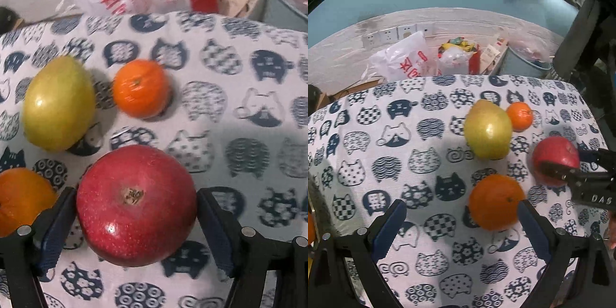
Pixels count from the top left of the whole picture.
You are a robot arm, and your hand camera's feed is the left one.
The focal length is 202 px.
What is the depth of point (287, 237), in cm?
11.9
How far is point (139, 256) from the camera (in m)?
0.083
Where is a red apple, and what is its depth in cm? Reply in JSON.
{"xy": [137, 204], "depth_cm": 8.6}
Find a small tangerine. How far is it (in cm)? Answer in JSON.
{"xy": [141, 88], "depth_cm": 14.0}
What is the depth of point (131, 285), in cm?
13.2
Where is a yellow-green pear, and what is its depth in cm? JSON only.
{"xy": [57, 103], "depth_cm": 13.7}
